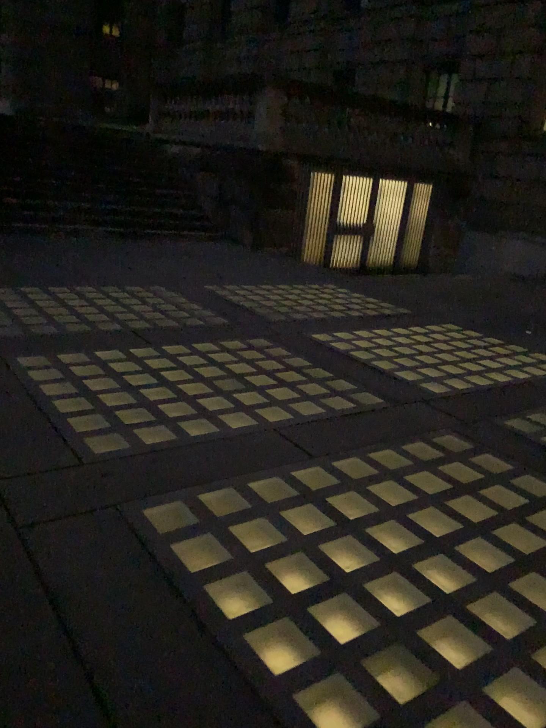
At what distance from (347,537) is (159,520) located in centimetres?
79

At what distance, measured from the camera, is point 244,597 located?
2.12 meters

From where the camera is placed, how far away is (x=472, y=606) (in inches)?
88.1

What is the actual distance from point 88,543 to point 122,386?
1626mm

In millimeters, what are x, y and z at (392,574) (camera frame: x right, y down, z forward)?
(469, 850, 2340)

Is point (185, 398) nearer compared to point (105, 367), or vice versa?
point (185, 398)

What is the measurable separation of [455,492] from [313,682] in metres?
1.51

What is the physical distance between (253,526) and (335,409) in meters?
1.48

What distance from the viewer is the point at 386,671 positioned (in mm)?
1881

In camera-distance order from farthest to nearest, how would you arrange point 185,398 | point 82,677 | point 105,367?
point 105,367 → point 185,398 → point 82,677

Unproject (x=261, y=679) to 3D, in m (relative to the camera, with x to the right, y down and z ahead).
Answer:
(-0.03, 0.96, 1.79)

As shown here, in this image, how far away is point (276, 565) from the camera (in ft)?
7.59

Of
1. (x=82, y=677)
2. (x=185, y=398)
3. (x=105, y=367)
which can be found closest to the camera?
(x=82, y=677)

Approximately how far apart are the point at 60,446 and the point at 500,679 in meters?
2.16

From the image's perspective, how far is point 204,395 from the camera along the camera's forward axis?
3844 mm

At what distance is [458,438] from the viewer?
3707mm

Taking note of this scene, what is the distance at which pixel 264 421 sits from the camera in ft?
11.7

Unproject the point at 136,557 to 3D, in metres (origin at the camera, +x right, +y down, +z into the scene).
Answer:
(-0.50, 0.75, 2.24)

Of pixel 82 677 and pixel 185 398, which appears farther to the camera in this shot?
pixel 185 398

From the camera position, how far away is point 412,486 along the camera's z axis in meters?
3.05

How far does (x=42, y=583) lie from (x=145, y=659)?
49cm

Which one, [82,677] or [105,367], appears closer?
[82,677]

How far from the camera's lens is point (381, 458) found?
3318 millimetres
